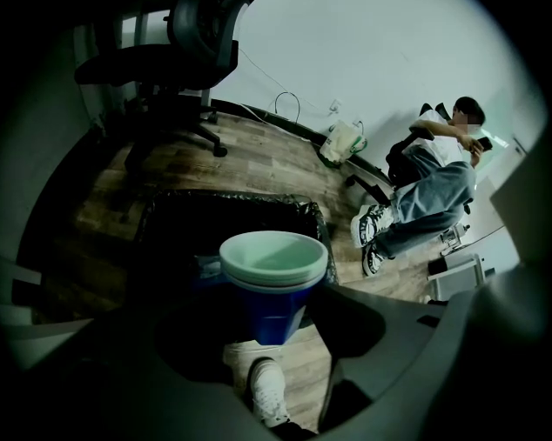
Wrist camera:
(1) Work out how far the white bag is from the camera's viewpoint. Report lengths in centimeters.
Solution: roughly 78.2 centimeters
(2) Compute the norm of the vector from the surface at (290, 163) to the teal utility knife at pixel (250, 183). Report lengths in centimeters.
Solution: not in view
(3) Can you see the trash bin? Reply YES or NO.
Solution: YES
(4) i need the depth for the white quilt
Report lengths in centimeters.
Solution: can't see any white quilt
